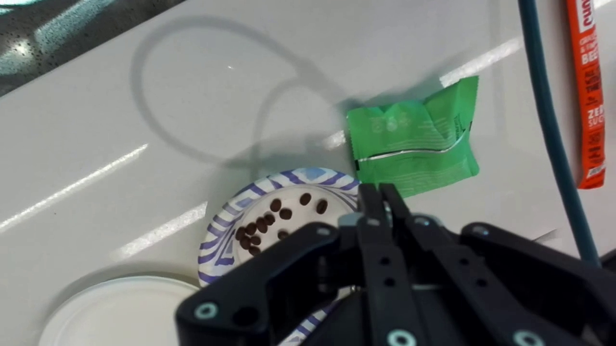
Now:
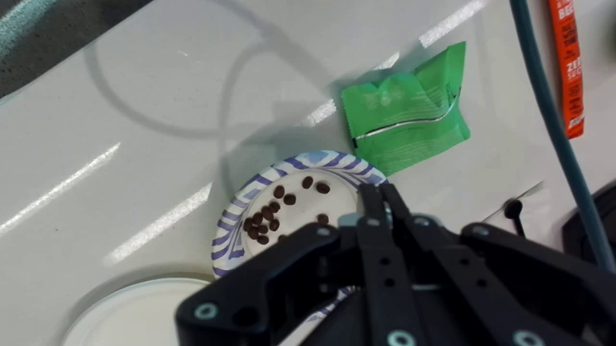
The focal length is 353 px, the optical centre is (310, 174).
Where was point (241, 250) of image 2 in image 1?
[231, 258]
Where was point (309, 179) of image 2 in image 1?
[307, 195]
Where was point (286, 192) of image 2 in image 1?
[282, 206]
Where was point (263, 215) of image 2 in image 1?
[257, 226]
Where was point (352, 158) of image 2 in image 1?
[350, 179]
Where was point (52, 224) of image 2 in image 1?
[50, 207]
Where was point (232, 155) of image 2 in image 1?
[233, 162]
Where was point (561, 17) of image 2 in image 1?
[584, 62]
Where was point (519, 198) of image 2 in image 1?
hidden
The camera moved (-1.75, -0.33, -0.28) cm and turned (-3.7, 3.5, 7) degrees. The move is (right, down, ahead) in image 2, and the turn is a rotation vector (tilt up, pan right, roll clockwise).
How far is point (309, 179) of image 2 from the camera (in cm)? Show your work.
Same point in image 1: (307, 195)
Lens distortion: small
Without the rotation = (307, 195) rotated by (3.7, -3.5, -7) degrees = (287, 174)
Parallax in x = 287 - 309 = -22 px
Pixels from centre = 287 - 310 = -23 px
Depth = (focal length * move right - pixels from centre * move ahead) / parallax = (353 * (-1.75) - (-23) * (-0.28)) / (-22) = (-617.75 - 6.44) / (-22) = -624.19 / (-22) = 28.4 cm
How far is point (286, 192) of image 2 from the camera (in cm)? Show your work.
Same point in image 1: (282, 206)
Lens distortion: small
Without the rotation = (282, 206) rotated by (3.7, -3.5, -7) degrees = (263, 188)
Parallax in x = 263 - 286 = -23 px
Pixels from centre = 263 - 310 = -47 px
Depth = (focal length * move right - pixels from centre * move ahead) / parallax = (353 * (-1.75) - (-47) * (-0.28)) / (-23) = (-617.75 - 13.16) / (-23) = -630.91 / (-23) = 27.4 cm
